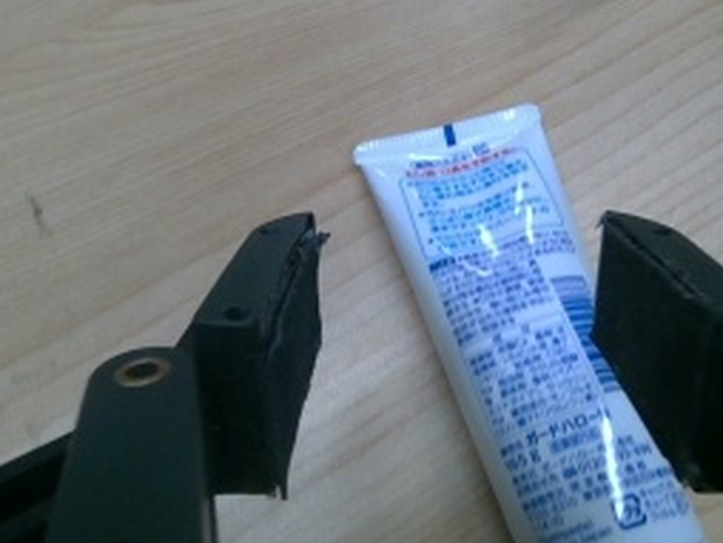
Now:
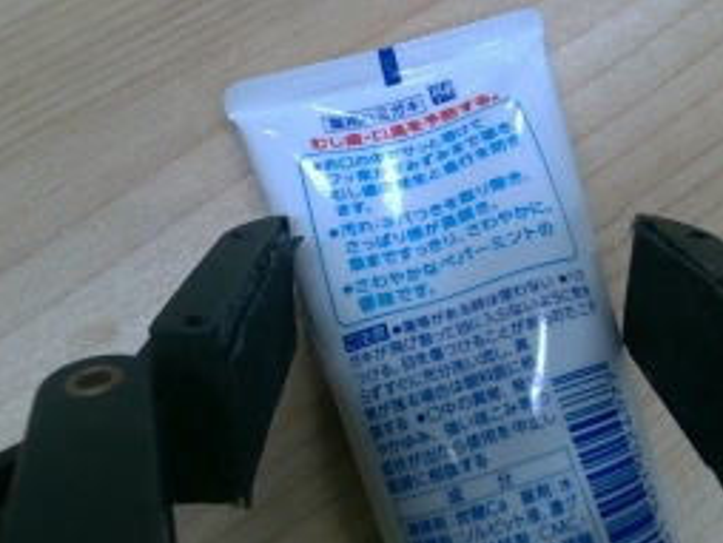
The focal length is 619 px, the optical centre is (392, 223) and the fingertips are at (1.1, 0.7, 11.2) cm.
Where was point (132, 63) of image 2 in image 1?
[297, 137]
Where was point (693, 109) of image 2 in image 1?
[639, 161]
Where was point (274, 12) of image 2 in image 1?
[381, 110]
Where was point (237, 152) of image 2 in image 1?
[360, 183]
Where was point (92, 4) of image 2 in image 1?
[276, 106]
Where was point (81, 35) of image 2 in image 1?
[269, 122]
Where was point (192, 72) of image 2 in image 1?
[332, 141]
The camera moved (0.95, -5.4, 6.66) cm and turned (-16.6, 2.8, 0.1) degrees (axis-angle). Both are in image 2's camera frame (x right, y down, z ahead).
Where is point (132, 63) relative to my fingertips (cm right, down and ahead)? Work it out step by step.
Match in image 1: (297, 137)
Lens distortion: small
Corrected for the turn = (297, 137) rotated by (16.6, -2.8, -0.1) degrees = (255, -61)
Parallax in y = -61 - 63 = -124 px
Pixels from centre = -61 - 223 = -284 px
Depth = (focal length * move down - pixels from centre * move ahead) / parallax = (619 * (-5.4) - (-284) * 6.66) / (-124) = (-3342.6 - (-1891.44)) / (-124) = -1451.16 / (-124) = 11.7 cm
Right of the camera = (x - centre x) * depth / focal length = (132 - 392) * 11.7 / 619 = -4.9 cm
Down from the camera = (y - centre y) * depth / focal length = (63 - 223) * 11.7 / 619 = -3.0 cm
Offset = (right, down, depth) - fingertips = (-4.9, -3.0, 11.7) - (1.1, 0.7, 11.2) = (-6.0, -3.7, 0.5) cm
If I closed now, would that point be between the fingertips? no
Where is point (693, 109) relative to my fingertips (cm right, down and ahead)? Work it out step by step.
Match in image 1: (639, 161)
Lens distortion: small
Corrected for the turn = (639, 161) rotated by (16.6, -2.8, -0.1) degrees = (621, -28)
Parallax in y = -28 - 109 = -137 px
Pixels from centre = -28 - 223 = -251 px
Depth = (focal length * move down - pixels from centre * move ahead) / parallax = (619 * (-5.4) - (-251) * 6.66) / (-137) = (-3342.6 - (-1671.66)) / (-137) = -1670.94 / (-137) = 12.2 cm
Right of the camera = (x - centre x) * depth / focal length = (693 - 392) * 12.2 / 619 = 5.9 cm
Down from the camera = (y - centre y) * depth / focal length = (109 - 223) * 12.2 / 619 = -2.2 cm
Offset = (right, down, depth) - fingertips = (5.9, -2.2, 12.2) - (1.1, 0.7, 11.2) = (4.8, -2.9, 1.0) cm
If I closed now, would that point be between the fingertips? no
